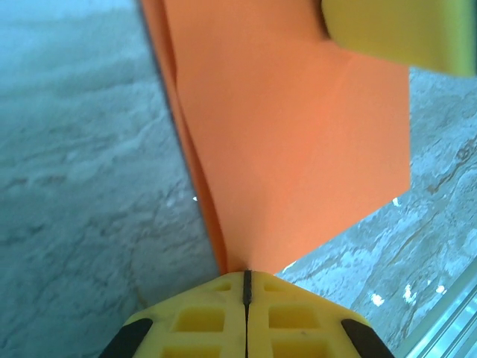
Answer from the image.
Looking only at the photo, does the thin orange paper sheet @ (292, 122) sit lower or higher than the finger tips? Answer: higher
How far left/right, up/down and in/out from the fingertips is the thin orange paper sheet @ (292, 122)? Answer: right 14mm; up 49mm; forward 19mm
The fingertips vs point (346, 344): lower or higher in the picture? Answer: higher
